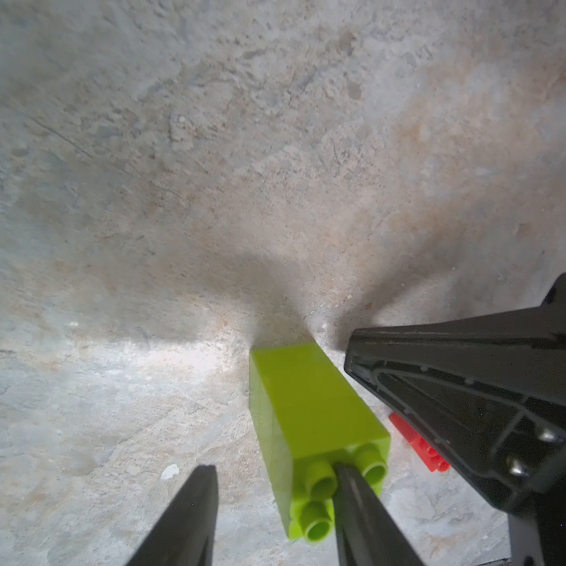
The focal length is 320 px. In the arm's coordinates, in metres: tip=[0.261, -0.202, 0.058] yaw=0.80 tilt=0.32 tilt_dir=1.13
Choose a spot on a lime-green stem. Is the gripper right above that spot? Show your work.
Lime-green stem: at (307, 416)
Going straight down, the gripper lands at: (277, 477)
Offset right in the image ≈ 0.010 m
Offset up in the image ≈ 0.015 m
Image right, in the arm's axes = (cos(yaw), sin(yaw)) = (cos(0.80), sin(0.80)) = (0.697, 0.717)
Image up, in the arm's axes = (-sin(yaw), cos(yaw)) = (-0.717, 0.697)
Move = offset right × image right + offset up × image up = 0.010 × (0.697, 0.717) + 0.015 × (-0.717, 0.697) = (-0.004, 0.018) m
Target = tip + move = (0.261, -0.202) + (-0.004, 0.018) = (0.257, -0.184) m
Distance to move = √((-0.004)² + 0.018²) = 0.018 m
Lined up (within 0.02 m)? 0.018 < 0.02, so yes
